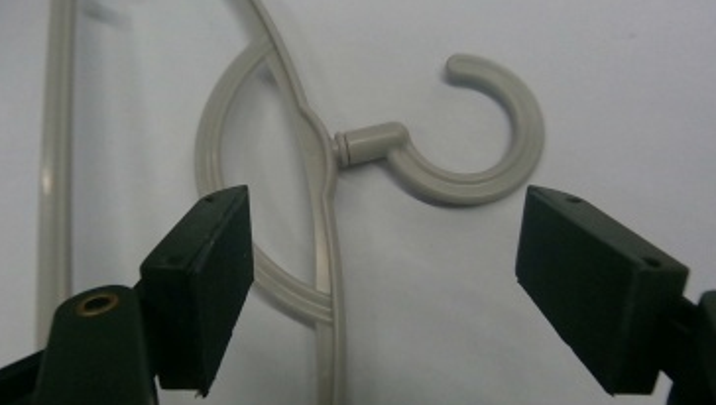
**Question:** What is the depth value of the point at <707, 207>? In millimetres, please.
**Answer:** Its depth is about 161 millimetres.

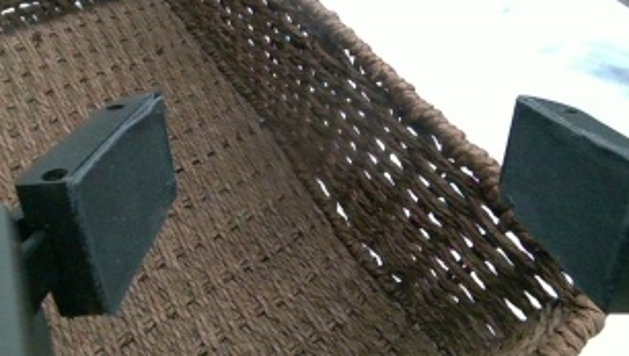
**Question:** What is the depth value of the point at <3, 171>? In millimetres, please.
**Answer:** Its depth is about 258 millimetres.

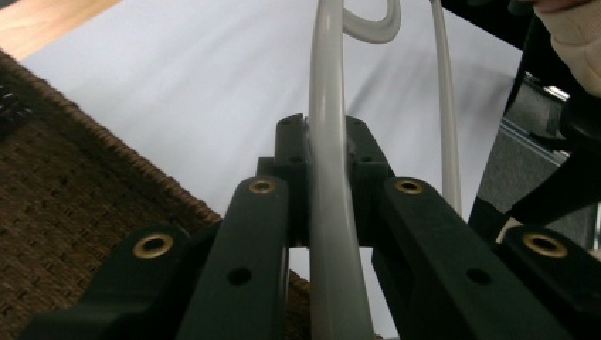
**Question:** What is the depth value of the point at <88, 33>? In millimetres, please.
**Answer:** Its depth is about 356 millimetres.

